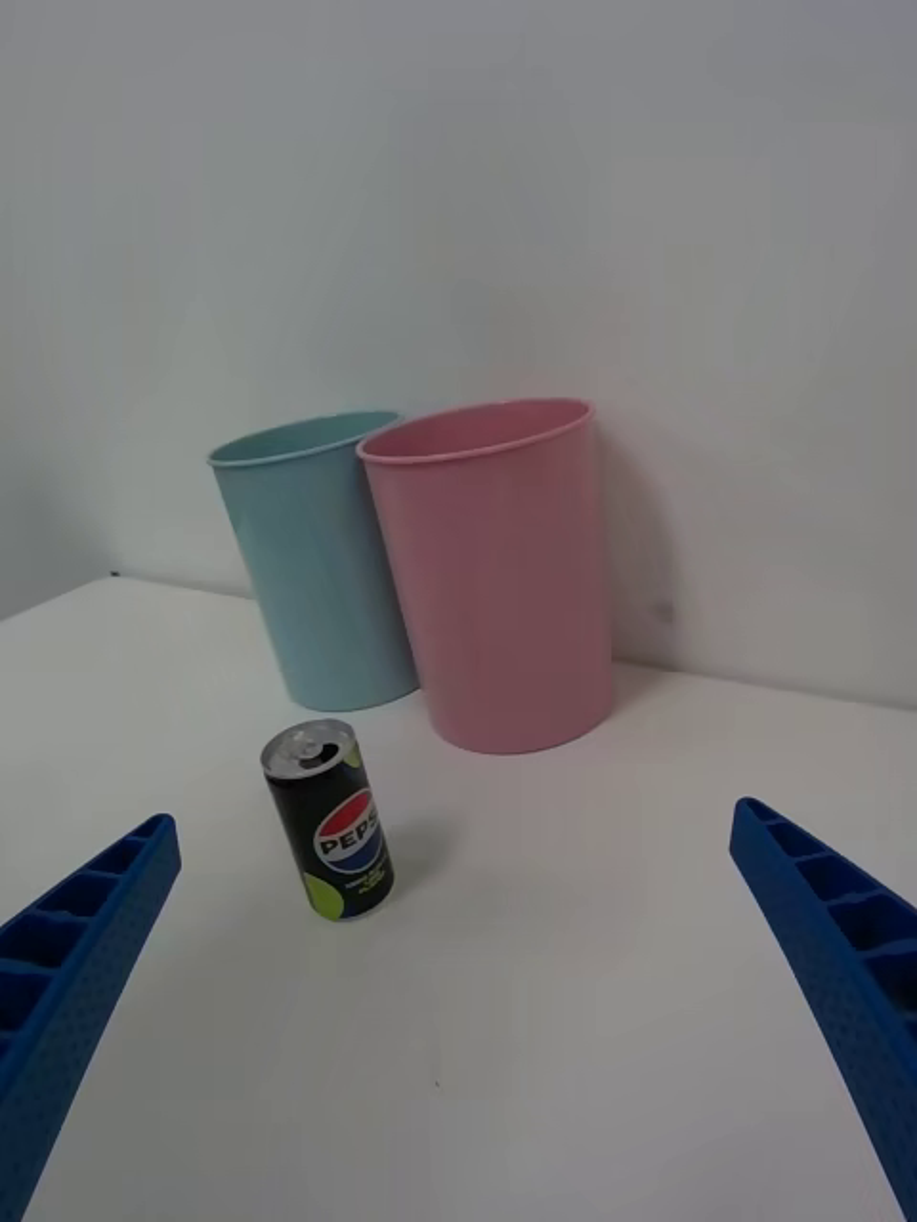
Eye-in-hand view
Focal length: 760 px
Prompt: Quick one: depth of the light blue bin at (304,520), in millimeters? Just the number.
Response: 558

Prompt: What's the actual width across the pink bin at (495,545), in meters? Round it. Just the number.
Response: 0.15

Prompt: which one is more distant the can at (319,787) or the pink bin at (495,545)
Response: pink bin

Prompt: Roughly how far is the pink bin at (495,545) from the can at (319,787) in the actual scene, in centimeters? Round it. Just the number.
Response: 18

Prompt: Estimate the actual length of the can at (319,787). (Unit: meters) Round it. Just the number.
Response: 0.11

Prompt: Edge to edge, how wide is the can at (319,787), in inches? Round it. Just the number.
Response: 2

